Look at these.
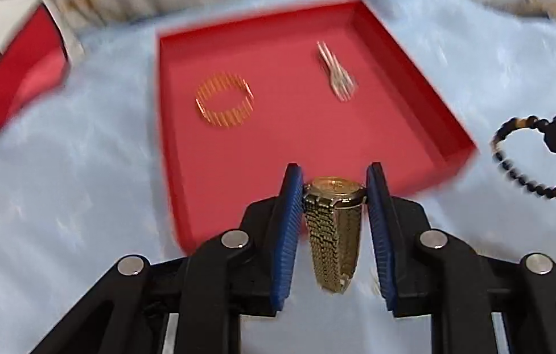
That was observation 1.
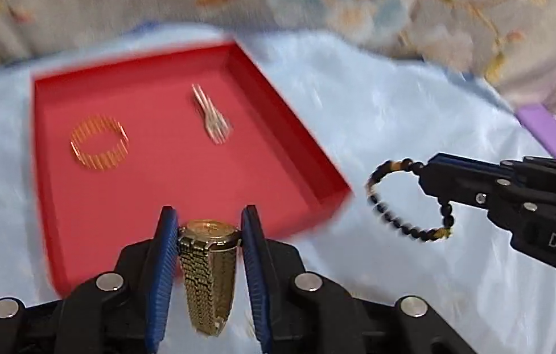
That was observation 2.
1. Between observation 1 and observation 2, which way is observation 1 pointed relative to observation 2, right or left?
Left
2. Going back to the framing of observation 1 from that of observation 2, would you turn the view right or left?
Left
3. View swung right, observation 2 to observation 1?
No
